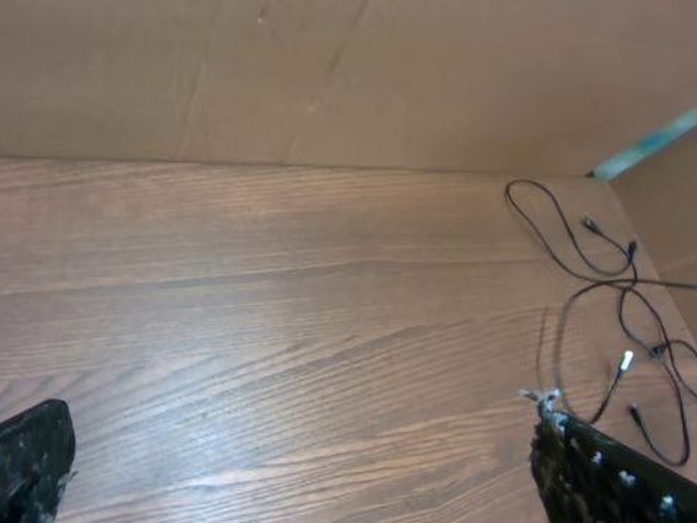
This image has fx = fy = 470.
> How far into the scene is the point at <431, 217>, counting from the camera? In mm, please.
756 mm
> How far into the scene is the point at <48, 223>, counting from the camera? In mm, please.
492 mm
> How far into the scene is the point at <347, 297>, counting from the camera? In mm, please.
622 mm
